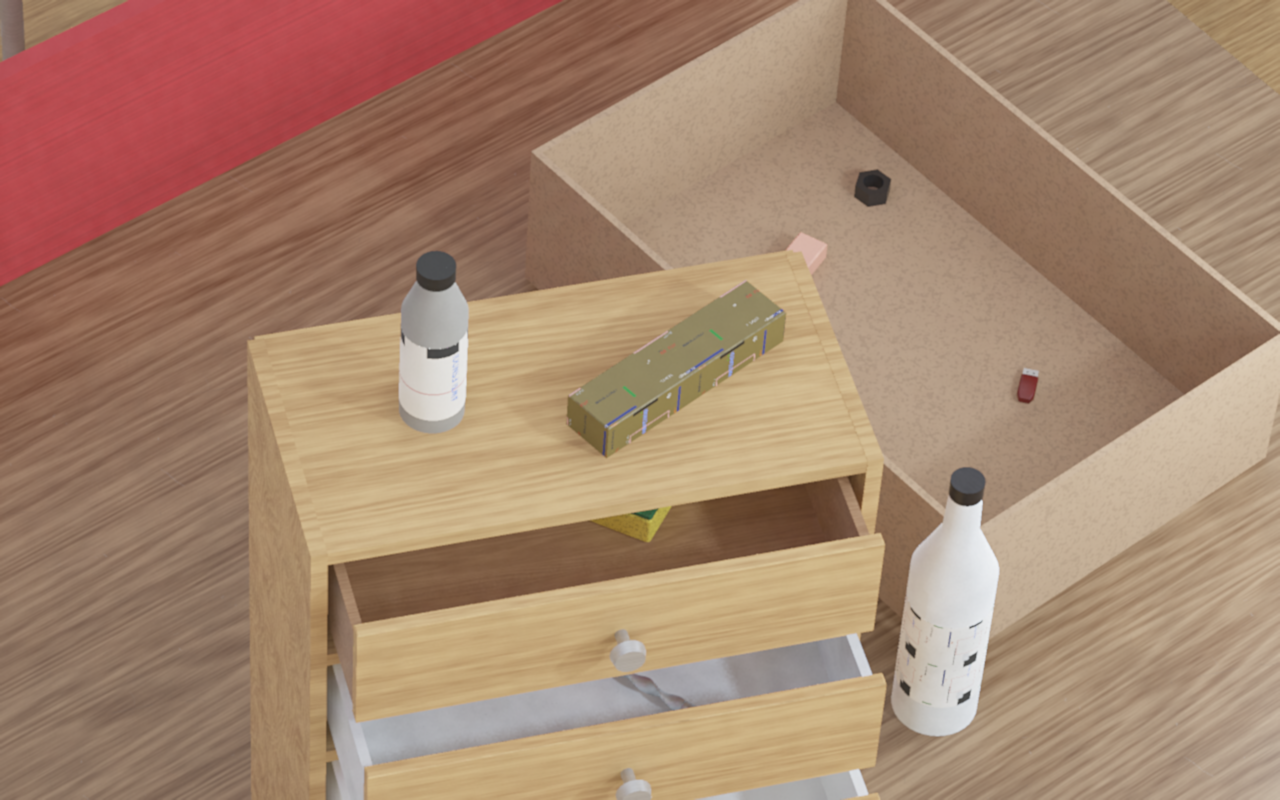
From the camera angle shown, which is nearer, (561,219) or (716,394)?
(716,394)

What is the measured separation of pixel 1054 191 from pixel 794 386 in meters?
0.916

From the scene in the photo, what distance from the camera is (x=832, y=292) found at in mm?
4792

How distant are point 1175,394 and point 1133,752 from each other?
16.99 inches

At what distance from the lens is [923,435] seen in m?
4.676

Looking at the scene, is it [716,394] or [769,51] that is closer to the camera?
[716,394]

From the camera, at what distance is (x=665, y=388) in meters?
3.828

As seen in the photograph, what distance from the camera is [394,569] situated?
3892 mm

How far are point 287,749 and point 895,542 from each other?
688 mm

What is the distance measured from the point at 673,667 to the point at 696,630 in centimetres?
18.2

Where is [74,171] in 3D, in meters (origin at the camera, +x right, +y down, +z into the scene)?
(-0.530, -0.214, 4.708)

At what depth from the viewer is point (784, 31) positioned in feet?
15.811

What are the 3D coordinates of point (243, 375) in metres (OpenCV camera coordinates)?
(-0.370, -0.023, 4.686)

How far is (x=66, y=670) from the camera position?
4441 mm

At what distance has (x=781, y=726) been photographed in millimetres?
3869

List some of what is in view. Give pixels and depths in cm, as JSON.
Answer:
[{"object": "nut", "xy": [871, 194], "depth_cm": 485.8}, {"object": "bottle", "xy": [947, 616], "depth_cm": 432.0}]

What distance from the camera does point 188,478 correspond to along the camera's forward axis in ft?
15.083

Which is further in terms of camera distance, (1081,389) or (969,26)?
(969,26)
